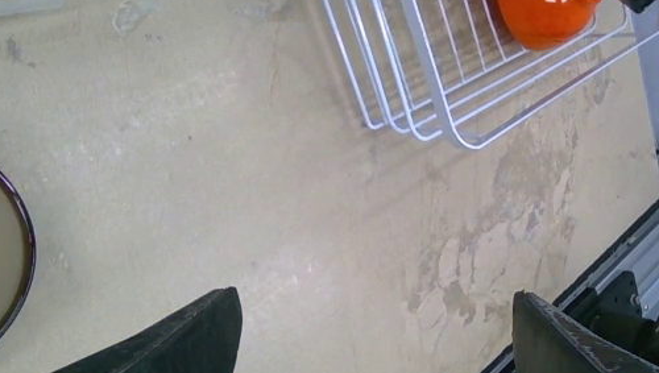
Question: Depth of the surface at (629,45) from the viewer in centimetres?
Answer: 65.5 cm, roughly.

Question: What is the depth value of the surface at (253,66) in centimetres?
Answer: About 38.7 cm.

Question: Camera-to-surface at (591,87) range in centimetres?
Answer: Looks like 61.1 cm.

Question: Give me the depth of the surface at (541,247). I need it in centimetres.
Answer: 56.1 cm, roughly.

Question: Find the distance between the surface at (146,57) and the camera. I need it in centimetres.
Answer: Its depth is about 35.0 cm.

